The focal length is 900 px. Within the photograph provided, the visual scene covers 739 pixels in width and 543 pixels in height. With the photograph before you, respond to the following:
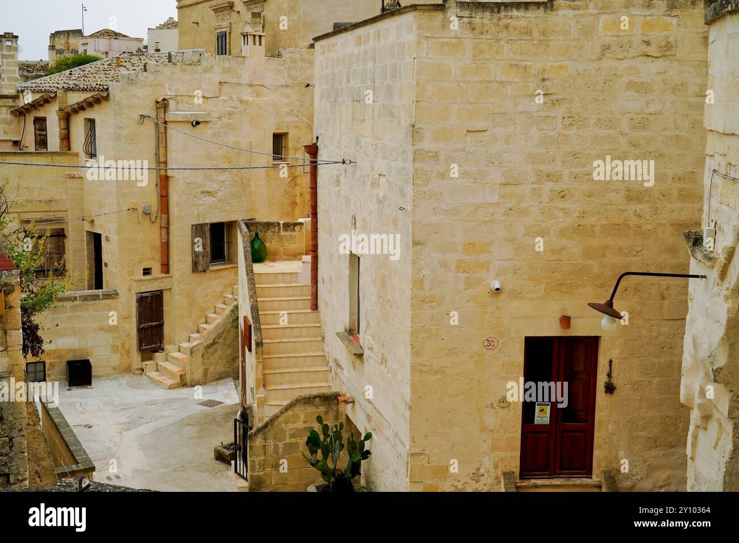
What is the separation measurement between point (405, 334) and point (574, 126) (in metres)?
2.79

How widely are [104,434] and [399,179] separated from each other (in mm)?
9304

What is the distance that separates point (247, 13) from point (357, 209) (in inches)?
579

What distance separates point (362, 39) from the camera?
11195 millimetres

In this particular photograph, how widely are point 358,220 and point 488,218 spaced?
9.04ft

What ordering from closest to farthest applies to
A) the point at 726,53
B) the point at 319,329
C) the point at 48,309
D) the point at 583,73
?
the point at 726,53 → the point at 583,73 → the point at 319,329 → the point at 48,309

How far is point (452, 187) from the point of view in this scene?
30.2 feet

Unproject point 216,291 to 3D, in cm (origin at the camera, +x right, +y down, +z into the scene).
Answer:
(-369, 47, 2170)

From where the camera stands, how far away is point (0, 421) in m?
8.54

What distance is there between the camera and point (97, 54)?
49594mm

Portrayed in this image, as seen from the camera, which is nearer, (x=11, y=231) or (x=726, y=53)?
(x=726, y=53)

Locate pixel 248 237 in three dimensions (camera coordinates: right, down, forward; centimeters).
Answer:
(-213, -60, 1578)

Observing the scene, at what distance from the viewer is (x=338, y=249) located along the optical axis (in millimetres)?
12914

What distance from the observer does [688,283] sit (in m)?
9.69

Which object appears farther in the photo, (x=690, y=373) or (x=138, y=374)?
(x=138, y=374)

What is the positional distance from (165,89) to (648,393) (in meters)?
14.3

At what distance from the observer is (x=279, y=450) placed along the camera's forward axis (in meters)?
12.3

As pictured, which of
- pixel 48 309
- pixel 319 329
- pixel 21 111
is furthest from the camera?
pixel 21 111

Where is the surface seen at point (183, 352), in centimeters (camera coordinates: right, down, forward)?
(-425, 185, 2055)

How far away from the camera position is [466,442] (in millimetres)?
9570

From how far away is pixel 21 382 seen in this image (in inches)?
351

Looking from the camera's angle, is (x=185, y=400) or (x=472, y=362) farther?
(x=185, y=400)
